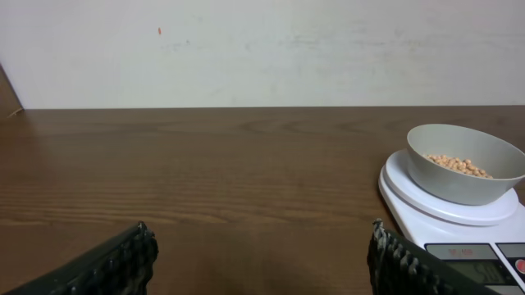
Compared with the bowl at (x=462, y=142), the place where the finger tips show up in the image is lower.
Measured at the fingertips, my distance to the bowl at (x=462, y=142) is 36cm.
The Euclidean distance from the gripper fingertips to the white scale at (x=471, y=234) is 28cm.
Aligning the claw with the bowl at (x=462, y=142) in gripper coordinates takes 26cm right and 7cm down.
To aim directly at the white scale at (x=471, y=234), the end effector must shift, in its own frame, down.
